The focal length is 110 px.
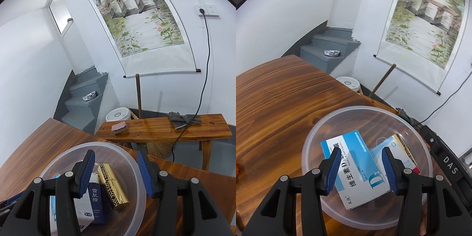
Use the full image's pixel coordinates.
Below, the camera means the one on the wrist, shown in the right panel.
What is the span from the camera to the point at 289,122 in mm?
212

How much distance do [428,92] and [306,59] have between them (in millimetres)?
1638

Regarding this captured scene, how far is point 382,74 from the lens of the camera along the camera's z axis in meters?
1.125

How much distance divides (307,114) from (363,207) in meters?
0.214

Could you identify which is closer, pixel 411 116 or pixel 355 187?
pixel 355 187

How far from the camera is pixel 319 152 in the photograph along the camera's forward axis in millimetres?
167

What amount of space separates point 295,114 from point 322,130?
0.100 metres

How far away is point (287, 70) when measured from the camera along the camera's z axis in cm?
38.1

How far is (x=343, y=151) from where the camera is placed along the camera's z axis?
0.156 m

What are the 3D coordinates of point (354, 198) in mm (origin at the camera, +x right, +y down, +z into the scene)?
(-1, 97, 111)

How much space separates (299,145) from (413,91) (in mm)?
1069

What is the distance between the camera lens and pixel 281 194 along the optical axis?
0.047 metres

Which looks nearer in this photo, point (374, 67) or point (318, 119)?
point (318, 119)

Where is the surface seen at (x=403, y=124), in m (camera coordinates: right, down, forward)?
(0.108, 0.013, 0.225)

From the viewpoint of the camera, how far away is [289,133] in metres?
0.195

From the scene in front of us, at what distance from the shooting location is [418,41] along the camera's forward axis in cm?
69.1

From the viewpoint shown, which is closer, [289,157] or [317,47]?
[289,157]
